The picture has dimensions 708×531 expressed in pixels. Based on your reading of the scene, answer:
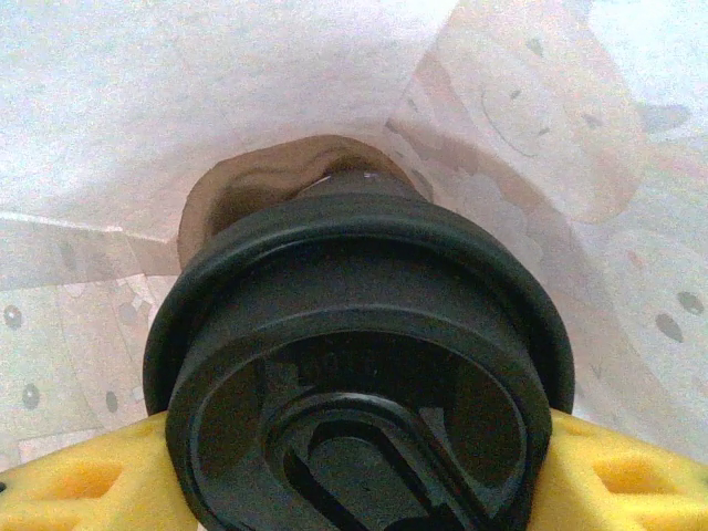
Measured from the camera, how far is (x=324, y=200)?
0.080 m

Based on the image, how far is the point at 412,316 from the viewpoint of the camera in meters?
0.065

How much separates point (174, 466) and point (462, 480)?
0.053m

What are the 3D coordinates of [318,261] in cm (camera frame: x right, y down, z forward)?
(-0.6, -0.1, 7.4)

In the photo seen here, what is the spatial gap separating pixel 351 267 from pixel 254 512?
0.161ft

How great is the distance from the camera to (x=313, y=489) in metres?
0.078

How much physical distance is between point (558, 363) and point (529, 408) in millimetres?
20

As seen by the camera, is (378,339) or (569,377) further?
(569,377)

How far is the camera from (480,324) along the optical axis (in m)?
0.069

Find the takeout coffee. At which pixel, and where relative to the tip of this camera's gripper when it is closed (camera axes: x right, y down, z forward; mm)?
[365, 277], offset (1, -34, -24)

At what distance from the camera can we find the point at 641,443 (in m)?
0.075

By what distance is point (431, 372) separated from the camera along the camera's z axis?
7.1 centimetres

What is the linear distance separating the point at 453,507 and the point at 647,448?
35 millimetres

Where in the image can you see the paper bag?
(531, 133)

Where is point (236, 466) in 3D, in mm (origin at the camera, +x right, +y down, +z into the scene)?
(-21, 34, 75)

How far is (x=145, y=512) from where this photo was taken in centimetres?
7.0

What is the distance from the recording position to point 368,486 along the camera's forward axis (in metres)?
0.077

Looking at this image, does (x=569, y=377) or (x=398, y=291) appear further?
(x=569, y=377)
